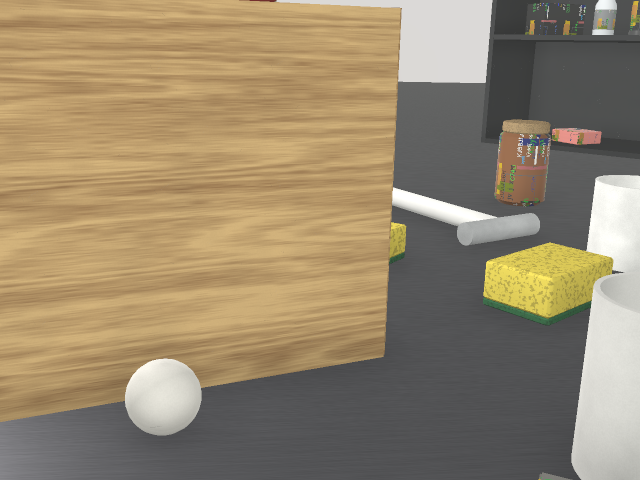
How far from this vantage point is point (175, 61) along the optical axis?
39.9 centimetres

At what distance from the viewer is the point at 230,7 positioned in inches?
15.89

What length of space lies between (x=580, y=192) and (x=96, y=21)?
93.4 centimetres

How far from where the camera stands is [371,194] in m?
0.47

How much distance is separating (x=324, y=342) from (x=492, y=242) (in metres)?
0.40

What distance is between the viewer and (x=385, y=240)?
485 millimetres

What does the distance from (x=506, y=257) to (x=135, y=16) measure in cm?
38.2

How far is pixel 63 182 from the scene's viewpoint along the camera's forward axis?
0.39 meters

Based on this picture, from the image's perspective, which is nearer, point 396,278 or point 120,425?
point 120,425

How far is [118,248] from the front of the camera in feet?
1.35

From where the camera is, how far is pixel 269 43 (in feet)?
1.37

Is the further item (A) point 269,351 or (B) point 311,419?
(A) point 269,351

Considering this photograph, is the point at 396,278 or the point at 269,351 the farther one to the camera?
the point at 396,278

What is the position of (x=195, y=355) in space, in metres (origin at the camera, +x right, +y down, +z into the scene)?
(-0.080, 0.074, 0.450)

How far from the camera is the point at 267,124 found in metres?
0.43

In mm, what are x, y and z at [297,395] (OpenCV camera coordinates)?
(-14, 100, 450)

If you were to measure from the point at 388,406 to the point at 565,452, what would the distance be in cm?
10.7

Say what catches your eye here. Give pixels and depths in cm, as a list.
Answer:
- ball (163, 397): 38.0 cm
- jar (522, 162): 100.2 cm
